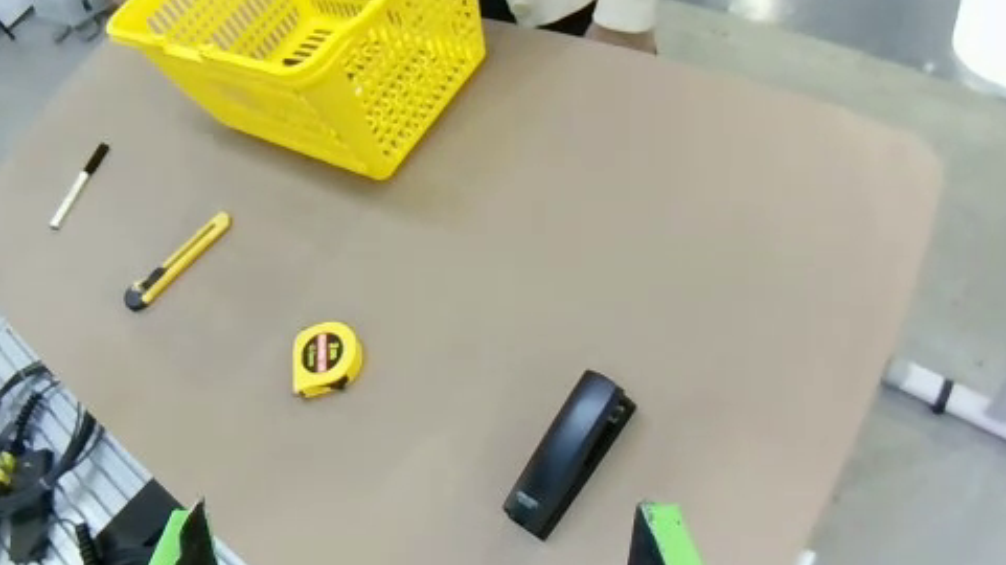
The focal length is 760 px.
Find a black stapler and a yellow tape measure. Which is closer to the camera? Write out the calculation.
Black stapler: pixel (572, 448), depth ≈ 48.8 cm
Yellow tape measure: pixel (327, 358), depth ≈ 62.9 cm
Comparison: 48.8 < 62.9
Closer: black stapler
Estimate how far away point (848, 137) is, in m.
0.57
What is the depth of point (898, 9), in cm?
174.1
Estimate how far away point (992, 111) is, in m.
1.48
